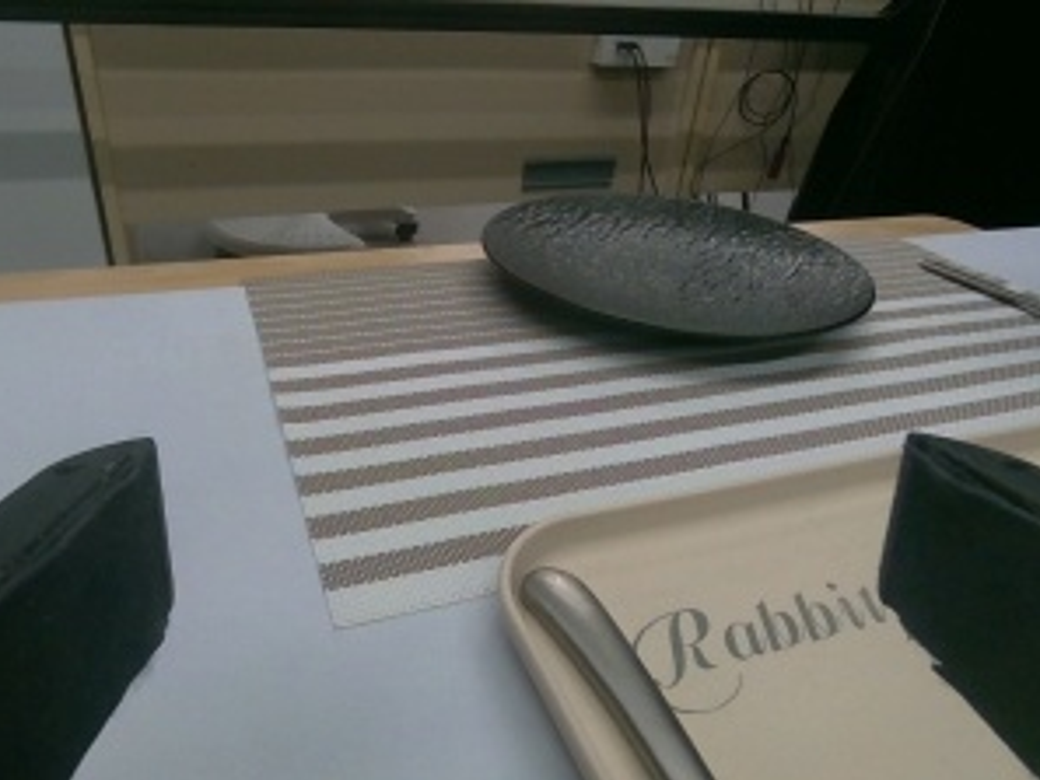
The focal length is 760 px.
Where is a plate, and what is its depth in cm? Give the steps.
Pixel: (684, 267)
Edges: (488, 227), (870, 303)
Size in pixels = sqrt((870 - 488)**2 + (303 - 227)**2) = 389 px
True size ~ 20.0 cm
Distance = focal length * true size / size in pixels = 760 * 20.0 / 389 = 39.1 cm
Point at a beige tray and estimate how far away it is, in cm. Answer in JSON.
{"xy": [849, 750], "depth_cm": 18.2}
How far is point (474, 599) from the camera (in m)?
0.219
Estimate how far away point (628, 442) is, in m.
0.293
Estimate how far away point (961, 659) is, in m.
0.080
